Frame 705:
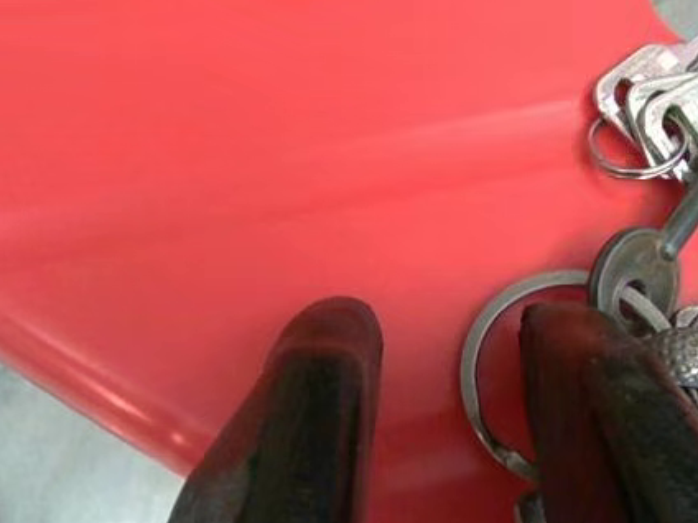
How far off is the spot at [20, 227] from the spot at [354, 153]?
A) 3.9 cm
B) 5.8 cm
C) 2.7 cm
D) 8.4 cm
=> B
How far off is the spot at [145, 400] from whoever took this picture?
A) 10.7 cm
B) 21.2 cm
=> A
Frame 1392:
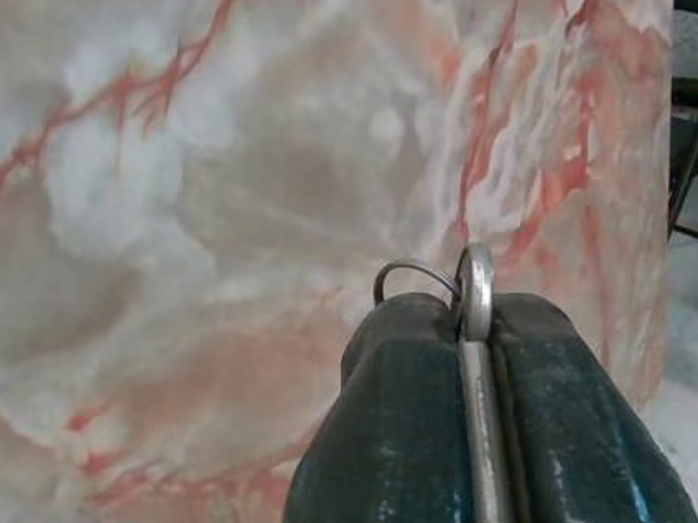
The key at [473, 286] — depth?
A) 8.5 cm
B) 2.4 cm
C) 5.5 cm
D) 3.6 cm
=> A
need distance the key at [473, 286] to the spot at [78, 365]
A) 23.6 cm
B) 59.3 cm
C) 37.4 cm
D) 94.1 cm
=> A
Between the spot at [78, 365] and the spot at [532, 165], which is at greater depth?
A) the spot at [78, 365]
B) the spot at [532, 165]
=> B
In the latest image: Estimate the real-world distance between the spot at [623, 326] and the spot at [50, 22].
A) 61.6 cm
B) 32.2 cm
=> A
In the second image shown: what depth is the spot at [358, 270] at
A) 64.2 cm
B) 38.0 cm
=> B
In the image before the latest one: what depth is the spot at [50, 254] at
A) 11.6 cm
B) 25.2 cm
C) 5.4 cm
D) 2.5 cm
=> A
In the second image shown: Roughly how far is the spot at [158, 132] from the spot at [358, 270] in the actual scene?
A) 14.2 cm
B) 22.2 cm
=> A
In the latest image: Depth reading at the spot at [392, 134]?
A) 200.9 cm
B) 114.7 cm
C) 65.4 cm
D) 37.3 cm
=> D
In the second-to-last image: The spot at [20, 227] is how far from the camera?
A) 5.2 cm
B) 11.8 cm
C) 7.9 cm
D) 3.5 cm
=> B
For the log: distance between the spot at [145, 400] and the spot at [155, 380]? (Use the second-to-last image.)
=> 0.3 cm
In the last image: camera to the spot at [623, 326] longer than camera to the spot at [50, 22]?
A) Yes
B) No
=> A
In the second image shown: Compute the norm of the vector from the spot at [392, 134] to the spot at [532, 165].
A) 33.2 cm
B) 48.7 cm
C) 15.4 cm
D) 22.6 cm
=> C
